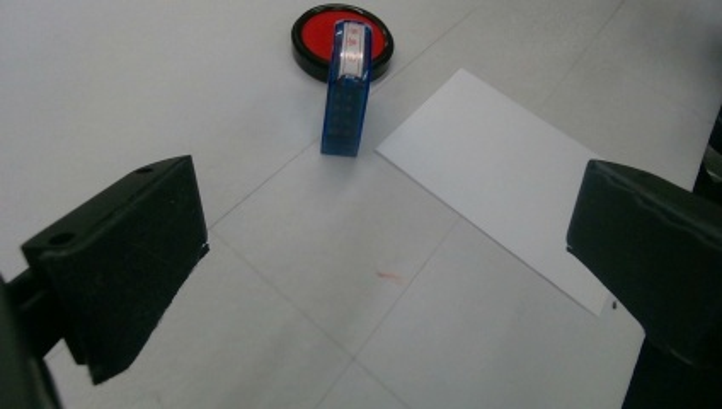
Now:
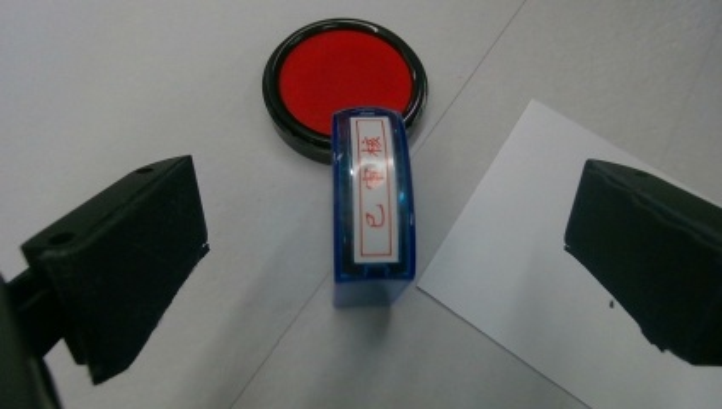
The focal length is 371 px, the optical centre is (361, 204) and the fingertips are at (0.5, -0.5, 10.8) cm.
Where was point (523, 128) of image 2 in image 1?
[452, 83]
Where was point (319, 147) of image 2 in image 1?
[321, 68]
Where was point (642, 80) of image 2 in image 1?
[534, 69]
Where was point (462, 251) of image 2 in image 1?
[405, 137]
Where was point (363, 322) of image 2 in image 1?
[338, 164]
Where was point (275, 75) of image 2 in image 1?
[299, 27]
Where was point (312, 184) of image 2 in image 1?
[314, 93]
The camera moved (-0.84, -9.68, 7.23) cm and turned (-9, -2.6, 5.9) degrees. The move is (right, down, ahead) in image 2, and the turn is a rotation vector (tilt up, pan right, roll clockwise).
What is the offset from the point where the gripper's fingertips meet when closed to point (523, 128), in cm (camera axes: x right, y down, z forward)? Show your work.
In image 1: (452, 83)
Lens distortion: small
Corrected for the turn = (452, 83) rotated by (9, 2.6, -5.9) degrees = (460, 2)
Shift in y = 2 - 128 = -126 px
Pixels from centre = 2 - 204 = -202 px
Depth = (focal length * move down - pixels from centre * move ahead) / shift = (371 * (-9.68) - (-202) * 7.23) / (-126) = (-3591.28 - (-1460.46)) / (-126) = -2130.82 / (-126) = 16.9 cm
Right of the camera = (x - centre x) * depth / focal length = (523 - 361) * 16.9 / 371 = 7.4 cm
Down from the camera = (y - centre y) * depth / focal length = (128 - 204) * 16.9 / 371 = -3.5 cm
From the fingertips = (right, down, depth) - fingertips = (7.4, -3.5, 16.9) - (0.5, -0.5, 10.8) = (6.9, -3.0, 6.1) cm
Between the fingers? no
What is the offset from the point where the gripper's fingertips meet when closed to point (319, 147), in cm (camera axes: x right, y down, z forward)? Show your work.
In image 1: (321, 68)
Lens distortion: small
Corrected for the turn = (321, 68) rotated by (9, 2.6, -5.9) degrees = (318, 3)
Shift in y = 3 - 147 = -144 px
Pixels from centre = 3 - 204 = -201 px
Depth = (focal length * move down - pixels from centre * move ahead) / shift = (371 * (-9.68) - (-201) * 7.23) / (-144) = (-3591.28 - (-1453.23)) / (-144) = -2138.05 / (-144) = 14.8 cm
Right of the camera = (x - centre x) * depth / focal length = (319 - 361) * 14.8 / 371 = -1.7 cm
Down from the camera = (y - centre y) * depth / focal length = (147 - 204) * 14.8 / 371 = -2.3 cm
From the fingertips = (right, down, depth) - fingertips = (-1.7, -2.3, 14.8) - (0.5, -0.5, 10.8) = (-2.2, -1.8, 4.0) cm
Between the fingers? no
